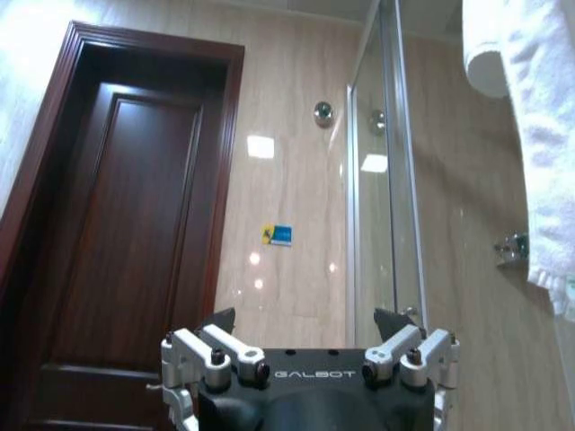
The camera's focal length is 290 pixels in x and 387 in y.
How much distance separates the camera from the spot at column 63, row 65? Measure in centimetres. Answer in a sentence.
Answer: The distance between the lens and the spot at column 63, row 65 is 131.5 centimetres.
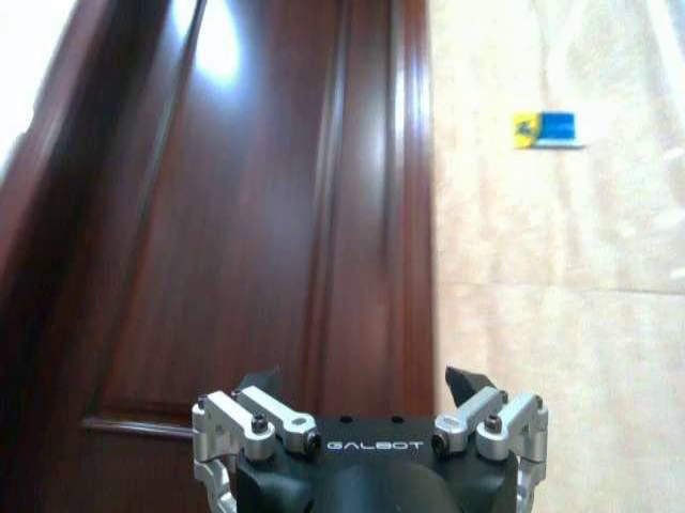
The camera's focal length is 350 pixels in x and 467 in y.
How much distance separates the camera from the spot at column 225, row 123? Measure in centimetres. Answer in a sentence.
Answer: The distance between the lens and the spot at column 225, row 123 is 86.5 centimetres.
